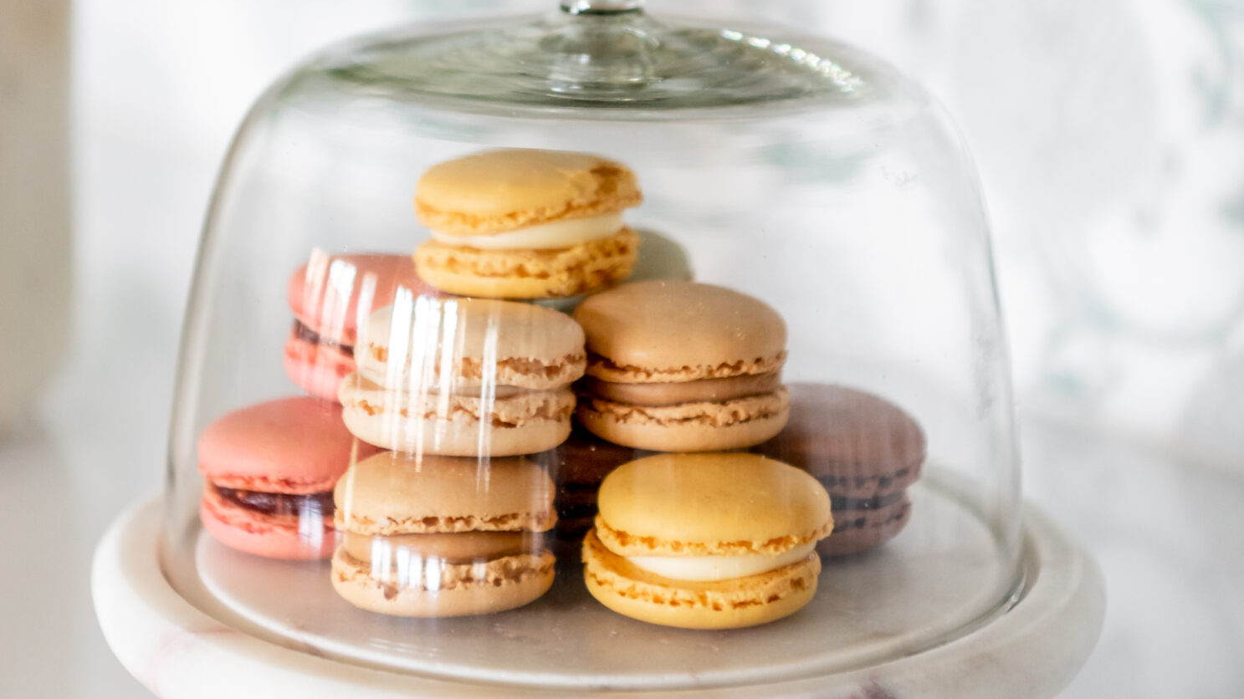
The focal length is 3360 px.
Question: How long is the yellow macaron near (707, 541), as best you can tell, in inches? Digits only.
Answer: 1.8

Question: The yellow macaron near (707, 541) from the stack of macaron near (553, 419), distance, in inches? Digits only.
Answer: 1.5

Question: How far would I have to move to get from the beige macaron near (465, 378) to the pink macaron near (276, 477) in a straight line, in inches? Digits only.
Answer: 2.1

